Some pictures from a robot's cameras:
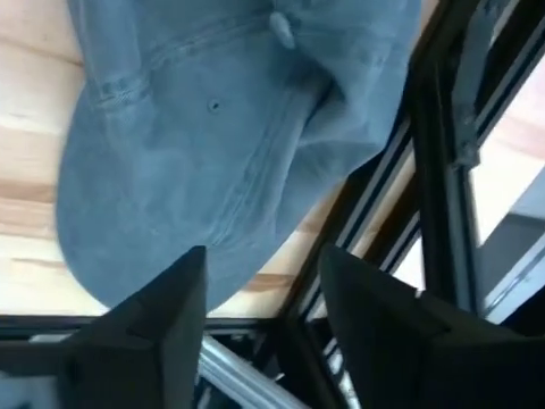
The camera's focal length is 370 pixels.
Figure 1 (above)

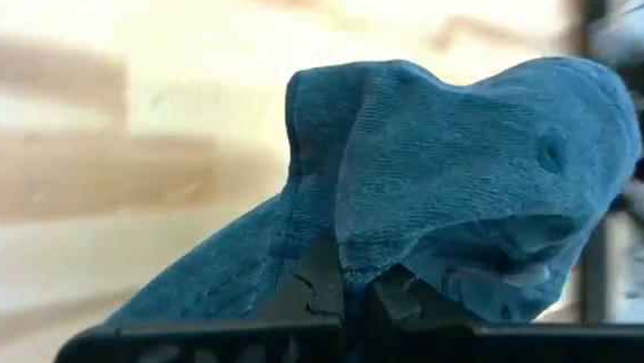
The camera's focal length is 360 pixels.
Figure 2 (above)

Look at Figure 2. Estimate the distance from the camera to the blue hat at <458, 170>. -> Maybe 92 millimetres.
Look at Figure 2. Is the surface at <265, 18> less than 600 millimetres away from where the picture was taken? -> yes
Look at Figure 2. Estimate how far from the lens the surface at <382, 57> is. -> Approximately 356 millimetres.
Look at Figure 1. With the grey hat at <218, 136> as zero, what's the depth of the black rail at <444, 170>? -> It's 56 millimetres deeper.
